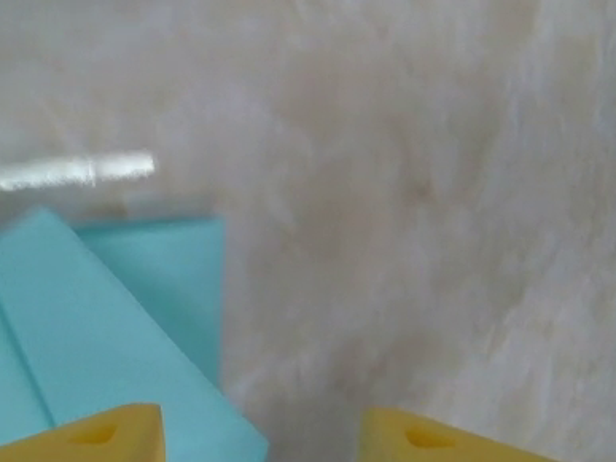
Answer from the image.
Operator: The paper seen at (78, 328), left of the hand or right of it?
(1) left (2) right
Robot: 1
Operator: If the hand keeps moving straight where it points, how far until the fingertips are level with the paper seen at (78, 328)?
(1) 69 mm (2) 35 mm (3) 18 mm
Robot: 1
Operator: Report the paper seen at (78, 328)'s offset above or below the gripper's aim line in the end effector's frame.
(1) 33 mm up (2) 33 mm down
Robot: 2
